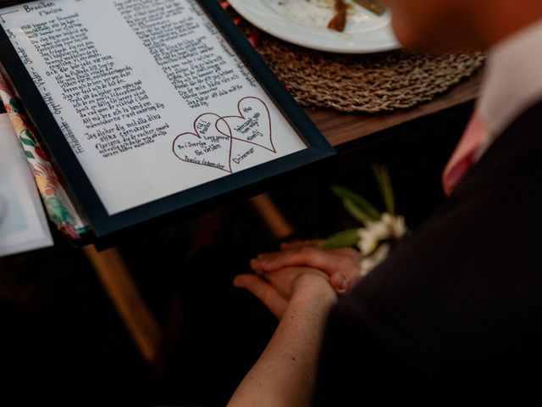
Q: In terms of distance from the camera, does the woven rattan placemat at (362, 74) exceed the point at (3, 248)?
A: Yes.
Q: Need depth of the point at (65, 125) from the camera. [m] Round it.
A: Roughly 1.4m from the viewpoint.
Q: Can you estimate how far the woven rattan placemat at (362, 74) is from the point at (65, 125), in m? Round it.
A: About 0.5m apart.
